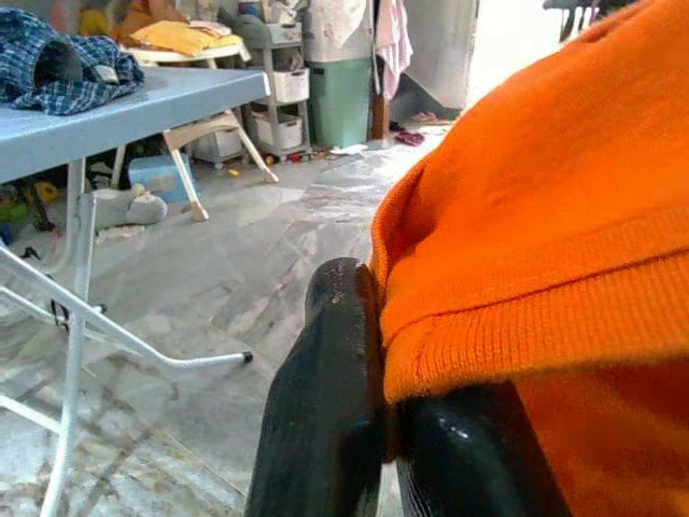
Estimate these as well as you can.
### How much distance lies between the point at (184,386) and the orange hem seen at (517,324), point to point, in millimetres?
Looks like 1119 mm.

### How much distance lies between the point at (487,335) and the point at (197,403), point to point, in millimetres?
Looks like 1068 mm.

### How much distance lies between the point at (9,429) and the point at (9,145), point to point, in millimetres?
Looks like 802 mm.

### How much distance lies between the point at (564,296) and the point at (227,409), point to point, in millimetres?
Looks like 1040 mm.

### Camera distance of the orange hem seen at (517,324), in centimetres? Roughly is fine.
Roughly 6 cm from the viewpoint.

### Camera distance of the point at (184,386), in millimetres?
It's roughly 1048 mm from the lens.

